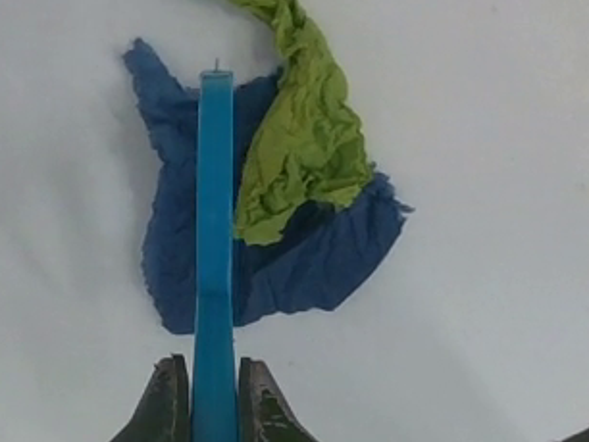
(1) How far into the scene is the spot at pixel (51, 72), counting from the camera? Reply in plain English.
Solution: The picture puts the spot at pixel (51, 72) at a depth of 30.1cm.
(2) Camera-to-spot at pixel (151, 321) range? Reply in plain English.
Solution: Seen from the camera, the spot at pixel (151, 321) lies at a depth of 32.3cm.
(3) How far does the spot at pixel (189, 104) lie from the point of view of this shot? Reply in plain English.
Solution: Relative to the camera, the spot at pixel (189, 104) sits at a depth of 29.9cm.
(4) Depth of the spot at pixel (6, 110) from the viewer? Reply in plain English.
Solution: The z-distance from the camera to the spot at pixel (6, 110) is 30.4cm.
